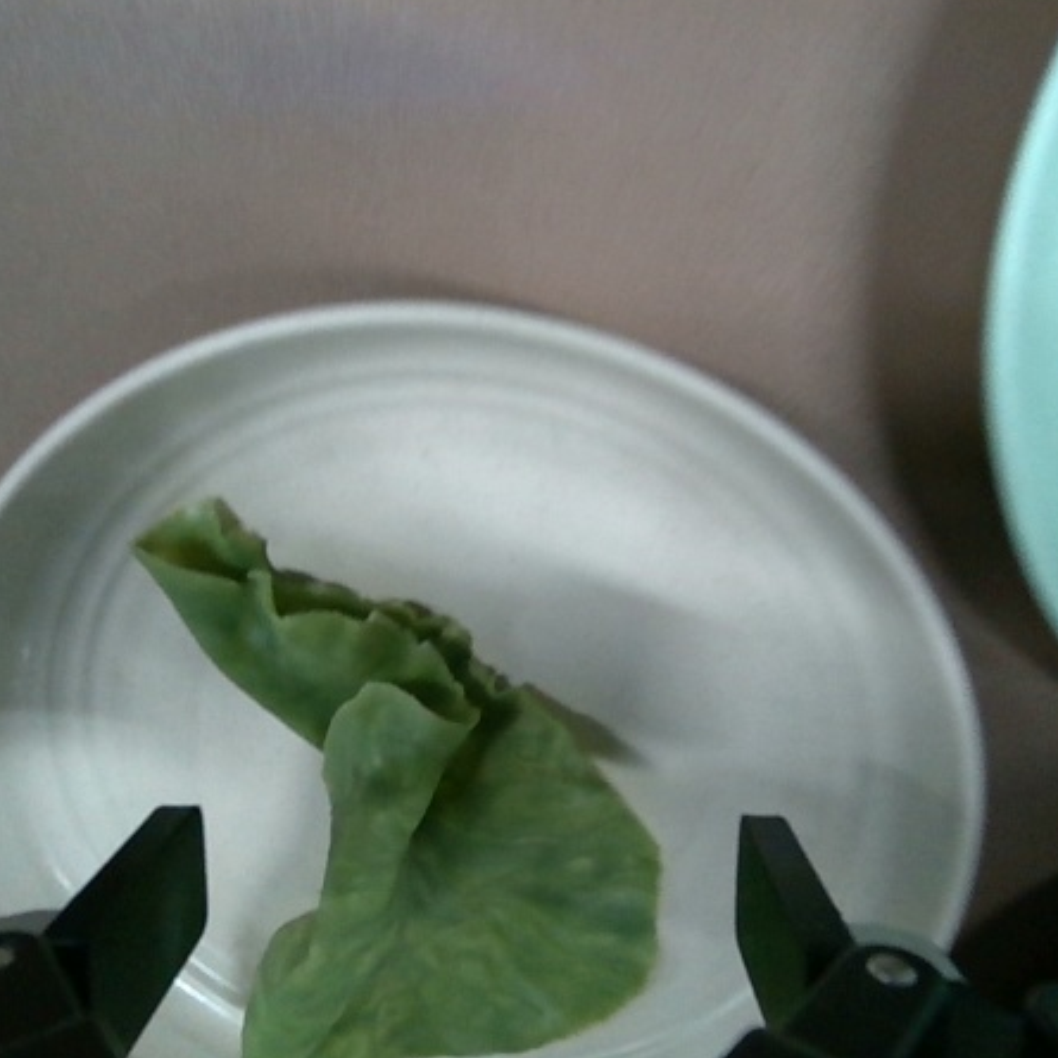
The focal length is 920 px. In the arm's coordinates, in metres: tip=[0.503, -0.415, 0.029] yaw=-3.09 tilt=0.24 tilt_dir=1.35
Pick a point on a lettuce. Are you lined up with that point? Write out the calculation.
Lettuce: pixel (483, 918)
Spot straight below the gripper: (482, 807)
Gap right in the image ≈ -0.001 m
Gap up in the image ≈ -0.029 m
Image right, in the arm's axes = (cos(yaw), sin(yaw)) = (cos(-3.09), sin(-3.09)) = (-0.999, -0.052)
Image up, in the arm's axes = (-sin(yaw), cos(yaw)) = (0.052, -0.999)
Move = gap right · image right + gap up · image up = -0.001 · (-0.999, -0.052) + (-0.029) · (0.052, -0.999) = (-0.001, 0.029) m
New position = tip + move = (0.503, -0.415) + (-0.001, 0.029) = (0.502, -0.386) m
Length of the move = √((-0.001)² + 0.029²) = 0.029 m
Lined up (within 0.02 m)? 0.029 ≥ 0.02, so no
